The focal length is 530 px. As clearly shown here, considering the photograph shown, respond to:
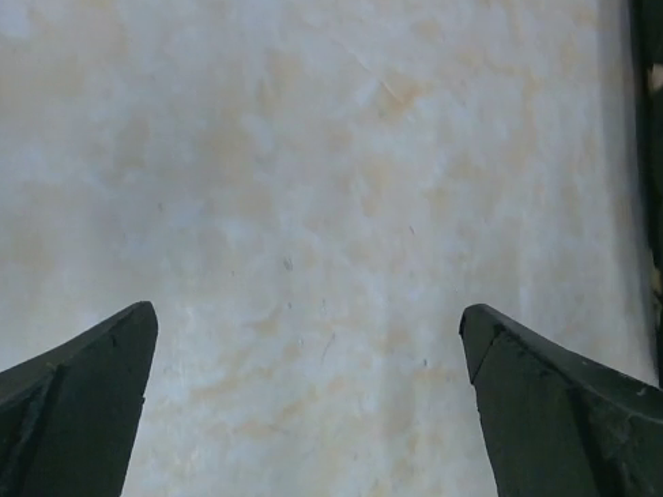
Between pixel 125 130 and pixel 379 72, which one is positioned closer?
pixel 125 130

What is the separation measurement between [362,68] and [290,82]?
59 millimetres

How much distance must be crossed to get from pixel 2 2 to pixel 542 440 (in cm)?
26.3

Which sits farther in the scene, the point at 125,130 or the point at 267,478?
the point at 267,478

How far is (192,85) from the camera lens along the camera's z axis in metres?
0.28

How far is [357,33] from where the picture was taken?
0.34 metres

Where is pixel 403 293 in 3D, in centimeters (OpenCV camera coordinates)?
(5.0, 3.1, 37.4)

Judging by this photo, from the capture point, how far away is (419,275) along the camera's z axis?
383 millimetres

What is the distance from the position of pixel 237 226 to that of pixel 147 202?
0.05 meters

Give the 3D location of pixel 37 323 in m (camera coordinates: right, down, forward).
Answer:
(-0.133, 0.034, 0.234)

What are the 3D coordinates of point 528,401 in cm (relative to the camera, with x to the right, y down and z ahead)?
(3.9, 3.0, 10.6)

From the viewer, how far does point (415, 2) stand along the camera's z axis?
0.38 meters

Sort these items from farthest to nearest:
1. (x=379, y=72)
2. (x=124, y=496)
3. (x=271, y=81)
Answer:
(x=379, y=72) > (x=271, y=81) > (x=124, y=496)

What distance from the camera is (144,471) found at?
0.868 feet

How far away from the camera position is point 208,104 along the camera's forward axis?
283 mm

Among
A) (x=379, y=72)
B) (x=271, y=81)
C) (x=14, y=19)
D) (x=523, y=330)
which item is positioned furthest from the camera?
(x=379, y=72)

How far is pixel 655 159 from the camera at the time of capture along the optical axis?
559 mm

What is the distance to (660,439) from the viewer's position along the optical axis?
0.07 m

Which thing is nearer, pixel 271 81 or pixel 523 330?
pixel 523 330

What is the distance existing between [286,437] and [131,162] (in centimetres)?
18.1

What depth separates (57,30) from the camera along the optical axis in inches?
9.34

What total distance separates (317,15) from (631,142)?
41.5cm

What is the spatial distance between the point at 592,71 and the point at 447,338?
32.0 cm
